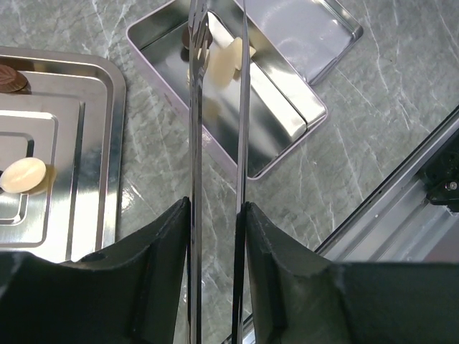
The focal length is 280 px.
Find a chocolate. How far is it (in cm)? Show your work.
Pixel: (13, 82)
Edges: (13, 69), (13, 92)
Span in the image = 92 - 69 = 23 px
Physical span ≈ 2.2 cm
Depth = focal length * physical span / span in the image = 280 * 2.2 / 23 = 26.8 cm
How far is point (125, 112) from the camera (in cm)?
29.8
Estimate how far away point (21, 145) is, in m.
0.274
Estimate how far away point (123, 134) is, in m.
0.294
